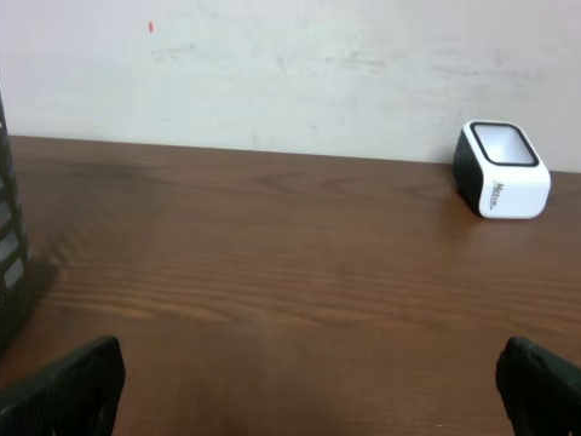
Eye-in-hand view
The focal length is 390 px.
(1) Distance of the white barcode scanner from the lens, in mm? Number only.
Solution: 458
(2) In the real world, how wide is the white barcode scanner, in mm? Number only.
Solution: 113
